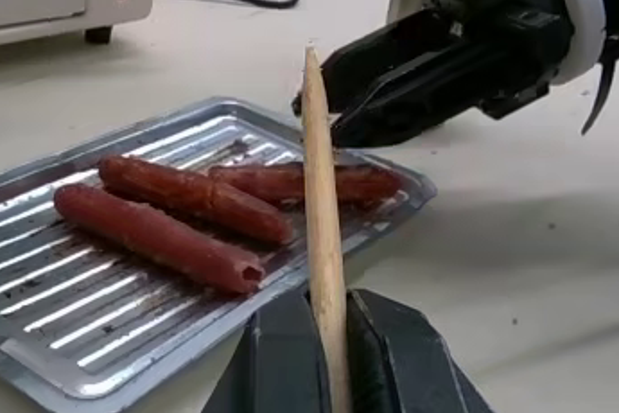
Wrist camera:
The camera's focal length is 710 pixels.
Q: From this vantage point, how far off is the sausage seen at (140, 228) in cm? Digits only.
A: 25.7
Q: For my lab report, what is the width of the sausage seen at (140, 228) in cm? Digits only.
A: 1.7
